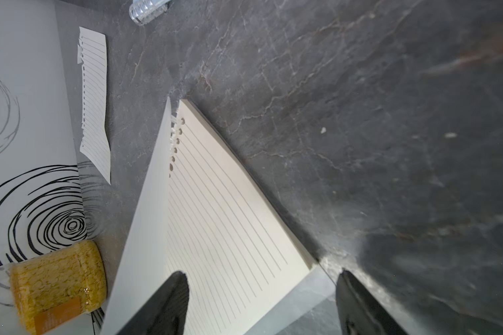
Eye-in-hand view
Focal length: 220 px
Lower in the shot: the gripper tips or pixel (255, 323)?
Pixel (255, 323).
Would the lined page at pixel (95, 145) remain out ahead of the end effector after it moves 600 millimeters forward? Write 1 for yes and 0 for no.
0
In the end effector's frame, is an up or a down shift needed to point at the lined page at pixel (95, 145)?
Down.
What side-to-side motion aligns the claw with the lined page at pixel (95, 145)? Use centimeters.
Left 29.2 centimeters.
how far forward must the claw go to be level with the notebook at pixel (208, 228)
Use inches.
2.8 inches.
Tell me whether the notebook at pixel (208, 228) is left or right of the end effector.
Left.
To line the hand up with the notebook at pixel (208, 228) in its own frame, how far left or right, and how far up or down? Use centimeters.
Left 4.4 centimeters / down 4.0 centimeters.
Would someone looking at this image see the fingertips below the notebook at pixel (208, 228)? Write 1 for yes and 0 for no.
1.
